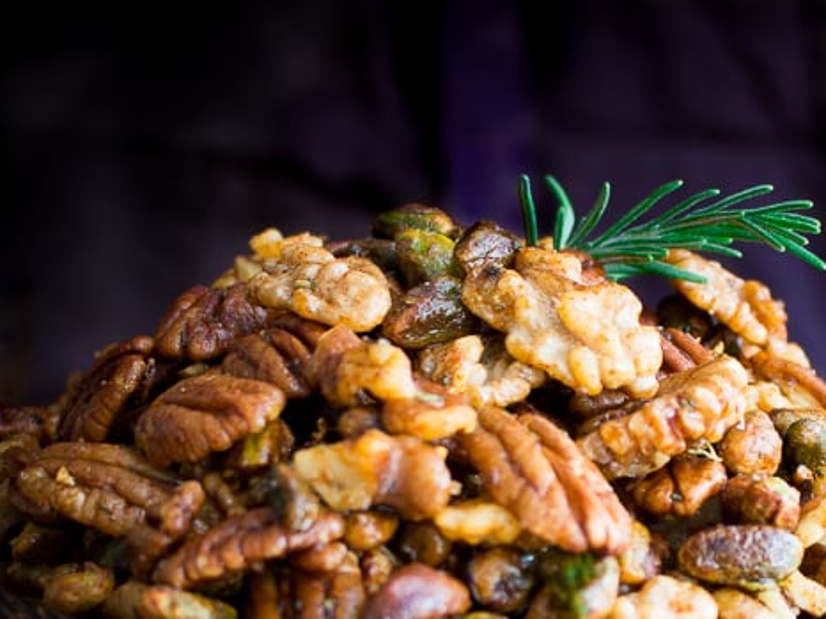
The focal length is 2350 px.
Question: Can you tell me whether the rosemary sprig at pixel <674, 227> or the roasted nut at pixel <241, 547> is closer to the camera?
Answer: roasted nut

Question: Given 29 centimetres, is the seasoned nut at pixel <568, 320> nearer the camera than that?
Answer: no

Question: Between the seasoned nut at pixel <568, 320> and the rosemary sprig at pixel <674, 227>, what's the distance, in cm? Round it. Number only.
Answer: 5

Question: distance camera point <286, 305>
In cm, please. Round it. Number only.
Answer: 38

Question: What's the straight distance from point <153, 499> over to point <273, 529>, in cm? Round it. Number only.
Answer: 3

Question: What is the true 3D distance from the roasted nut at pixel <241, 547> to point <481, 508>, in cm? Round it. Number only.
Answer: 4

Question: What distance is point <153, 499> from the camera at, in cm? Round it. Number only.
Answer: 37

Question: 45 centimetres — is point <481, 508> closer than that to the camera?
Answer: yes

